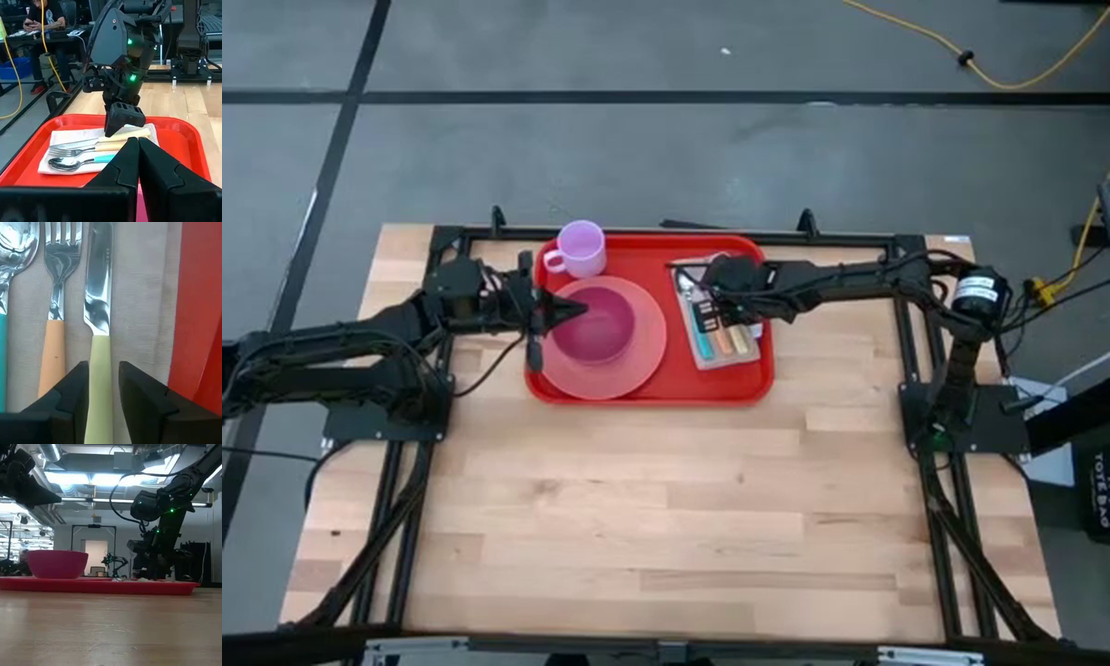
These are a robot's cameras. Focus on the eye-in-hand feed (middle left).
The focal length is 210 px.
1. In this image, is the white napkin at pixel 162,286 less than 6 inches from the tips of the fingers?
yep
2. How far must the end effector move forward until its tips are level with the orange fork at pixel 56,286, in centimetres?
3.7 centimetres
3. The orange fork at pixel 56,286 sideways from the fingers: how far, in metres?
left 0.028 metres
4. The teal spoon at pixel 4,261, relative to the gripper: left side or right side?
left
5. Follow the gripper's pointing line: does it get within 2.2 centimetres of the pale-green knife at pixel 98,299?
nope
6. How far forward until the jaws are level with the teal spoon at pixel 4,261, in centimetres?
5.0 centimetres
